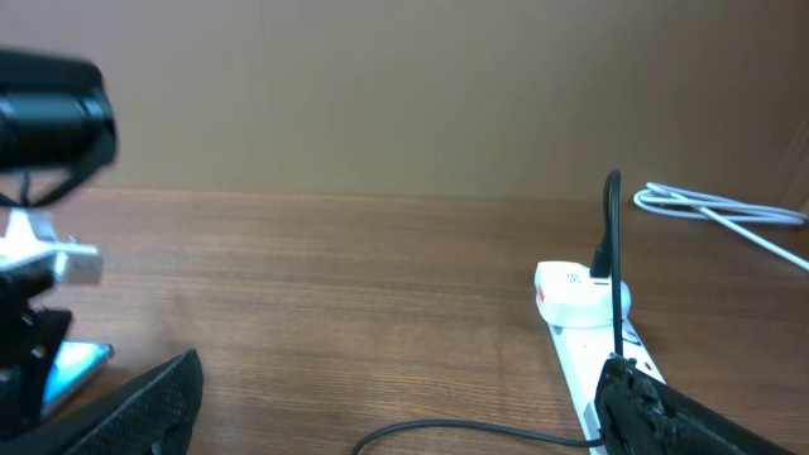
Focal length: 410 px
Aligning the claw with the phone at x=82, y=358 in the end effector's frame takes 25 centimeters to the left and 16 centimeters down.
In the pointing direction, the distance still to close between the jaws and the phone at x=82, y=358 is 17 centimeters.
